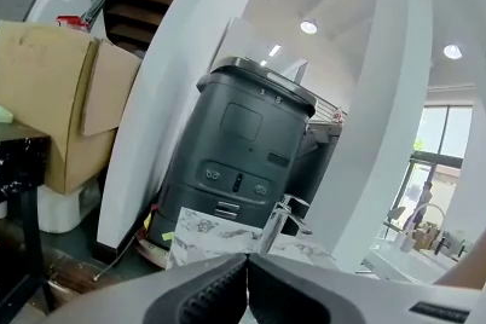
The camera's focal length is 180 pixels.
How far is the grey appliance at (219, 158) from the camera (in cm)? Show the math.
Real size: about 54.2 cm
Endpoints: (177, 143), (287, 184)
Size in pixels = sqrt((287 - 177)^2 + (184 - 143)^2) = 117 px
Depth = focal length * real size / size in pixels = 180 * 54.2 / 117 = 83.4 cm
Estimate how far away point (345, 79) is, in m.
4.878
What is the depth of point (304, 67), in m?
4.911
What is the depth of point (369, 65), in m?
0.686
